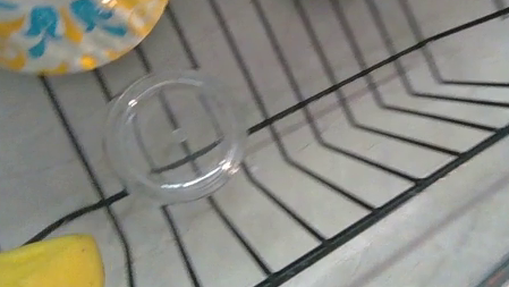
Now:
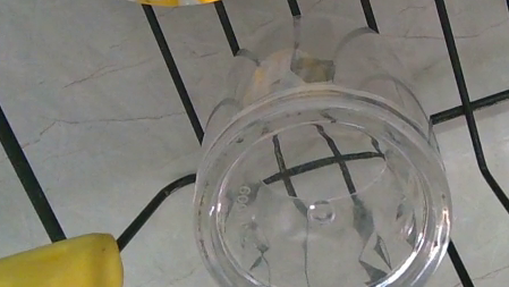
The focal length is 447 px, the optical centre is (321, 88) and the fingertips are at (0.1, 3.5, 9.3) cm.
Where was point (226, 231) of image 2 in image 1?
[129, 157]
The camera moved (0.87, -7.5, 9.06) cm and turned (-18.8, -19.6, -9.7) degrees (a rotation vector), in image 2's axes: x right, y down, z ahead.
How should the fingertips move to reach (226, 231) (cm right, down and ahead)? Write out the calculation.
Same point in image 1: (129, 157)
Lens distortion: small
Corrected for the turn = (129, 157) rotated by (18.8, 19.6, 9.7) degrees = (296, -10)
Shift in y = -10 - 231 = -241 px
Pixels from centre = -10 - 88 = -98 px
Depth = (focal length × move down - pixels from centre × move ahead) / shift = (447 × (-7.5) - (-98) × 9.06) / (-241) = (-3352.5 - (-887.88)) / (-241) = -2464.62 / (-241) = 10.2 cm
Right of the camera = (x - centre x) × depth / focal length = (226 - 321) × 10.2 / 447 = -2.2 cm
Down from the camera = (y - centre y) × depth / focal length = (231 - 88) × 10.2 / 447 = 3.3 cm
Offset = (right, down, depth) - fingertips = (-2.2, 3.3, 10.2) - (0.1, 3.5, 9.3) = (-2.3, -0.2, 0.9) cm
Is that point where the fingertips would close? maybe
